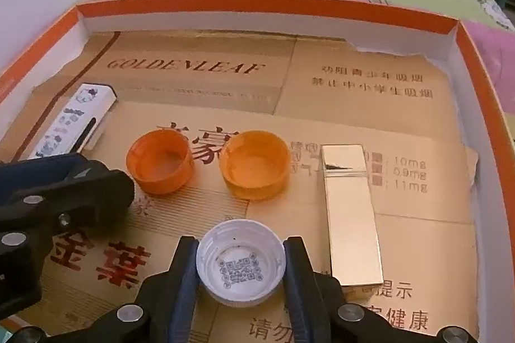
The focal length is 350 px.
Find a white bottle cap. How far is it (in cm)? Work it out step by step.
Pixel: (240, 270)
Edge pixels: (240, 218), (240, 307)
Size in pixels = 307 - 218 = 89 px
Real size ≈ 3.1 cm
Depth = focal length × real size / size in pixels = 350 × 3.1 / 89 = 12.2 cm
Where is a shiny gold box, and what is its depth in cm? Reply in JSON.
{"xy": [349, 217], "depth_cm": 11.9}
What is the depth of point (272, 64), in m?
0.210
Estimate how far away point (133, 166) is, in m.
0.154
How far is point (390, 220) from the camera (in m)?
0.134
